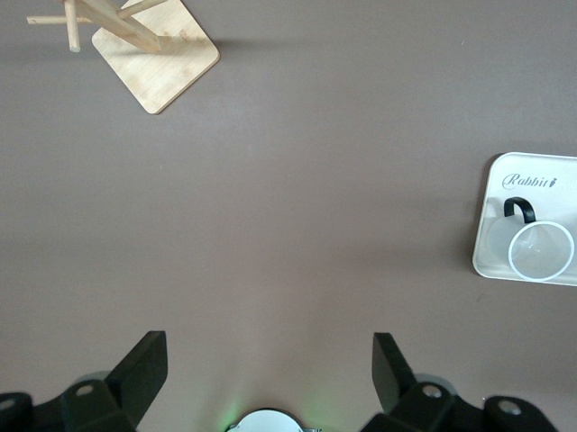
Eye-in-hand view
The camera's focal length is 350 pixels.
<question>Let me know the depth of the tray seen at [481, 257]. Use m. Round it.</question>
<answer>0.62m</answer>
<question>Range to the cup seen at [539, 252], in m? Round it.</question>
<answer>0.60m</answer>
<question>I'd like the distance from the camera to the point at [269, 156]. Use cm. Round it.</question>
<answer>61cm</answer>
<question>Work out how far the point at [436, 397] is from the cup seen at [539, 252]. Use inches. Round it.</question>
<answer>25in</answer>
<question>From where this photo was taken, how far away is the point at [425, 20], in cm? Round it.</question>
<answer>55cm</answer>
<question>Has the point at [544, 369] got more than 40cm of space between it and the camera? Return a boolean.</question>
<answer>True</answer>
